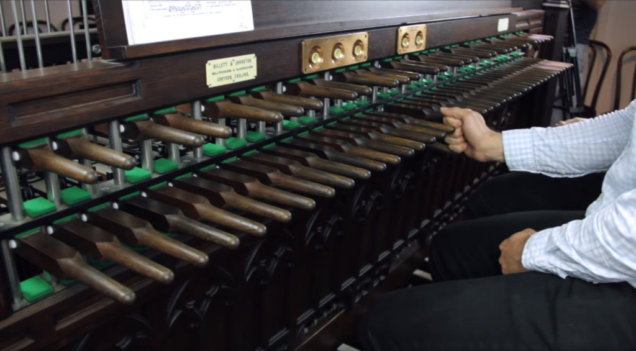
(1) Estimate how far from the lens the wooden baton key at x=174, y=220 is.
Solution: 103.4 cm.
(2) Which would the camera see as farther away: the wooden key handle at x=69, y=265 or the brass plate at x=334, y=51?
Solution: The brass plate.
